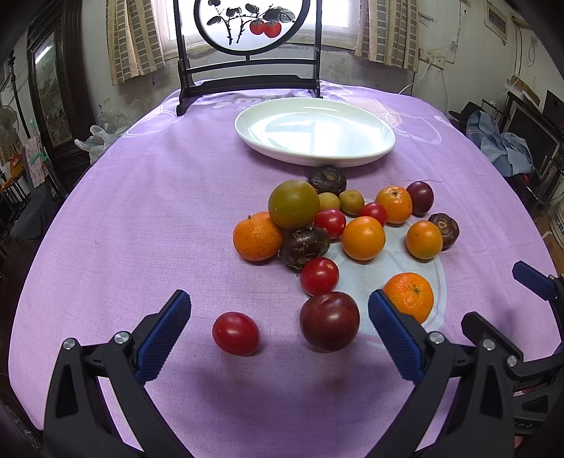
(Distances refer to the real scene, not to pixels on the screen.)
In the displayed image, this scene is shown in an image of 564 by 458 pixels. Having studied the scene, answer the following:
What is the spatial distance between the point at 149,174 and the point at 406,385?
383 mm

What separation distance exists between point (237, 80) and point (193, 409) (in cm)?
62.1

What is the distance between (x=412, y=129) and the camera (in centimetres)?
36.9

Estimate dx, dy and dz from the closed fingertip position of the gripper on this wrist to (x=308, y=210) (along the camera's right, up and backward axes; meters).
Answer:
(0.021, 0.050, -0.023)

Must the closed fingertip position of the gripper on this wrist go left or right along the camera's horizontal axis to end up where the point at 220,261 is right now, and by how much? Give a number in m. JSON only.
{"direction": "left", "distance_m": 0.051}

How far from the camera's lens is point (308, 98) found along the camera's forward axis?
0.383m

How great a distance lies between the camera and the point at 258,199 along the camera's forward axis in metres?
0.234

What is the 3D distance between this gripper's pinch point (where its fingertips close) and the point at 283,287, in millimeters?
42

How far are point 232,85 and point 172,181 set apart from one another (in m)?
0.372

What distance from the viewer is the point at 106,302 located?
0.502ft

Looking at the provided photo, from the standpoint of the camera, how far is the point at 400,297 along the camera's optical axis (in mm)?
129

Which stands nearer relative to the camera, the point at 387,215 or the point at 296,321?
the point at 296,321

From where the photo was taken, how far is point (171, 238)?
0.202 meters

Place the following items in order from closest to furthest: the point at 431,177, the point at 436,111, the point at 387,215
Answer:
the point at 387,215
the point at 431,177
the point at 436,111

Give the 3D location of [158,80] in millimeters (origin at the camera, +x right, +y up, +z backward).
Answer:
(-683, 866, -865)

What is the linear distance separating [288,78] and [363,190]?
1.310ft

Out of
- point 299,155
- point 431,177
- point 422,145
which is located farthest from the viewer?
point 422,145

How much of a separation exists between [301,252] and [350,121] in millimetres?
328

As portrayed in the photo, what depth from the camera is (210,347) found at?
13.9 centimetres

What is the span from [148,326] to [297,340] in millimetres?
106

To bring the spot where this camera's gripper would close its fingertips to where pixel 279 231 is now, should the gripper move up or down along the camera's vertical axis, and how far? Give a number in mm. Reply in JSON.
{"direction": "up", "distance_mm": 35}

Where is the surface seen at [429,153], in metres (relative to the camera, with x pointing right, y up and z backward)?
(0.283, 0.148, -0.315)

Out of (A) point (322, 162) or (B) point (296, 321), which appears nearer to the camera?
(B) point (296, 321)

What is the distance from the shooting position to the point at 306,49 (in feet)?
2.617

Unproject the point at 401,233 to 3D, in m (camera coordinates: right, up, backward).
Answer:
(0.130, -0.001, -0.205)

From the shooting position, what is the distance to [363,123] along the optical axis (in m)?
0.348

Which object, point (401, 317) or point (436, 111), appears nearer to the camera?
point (401, 317)
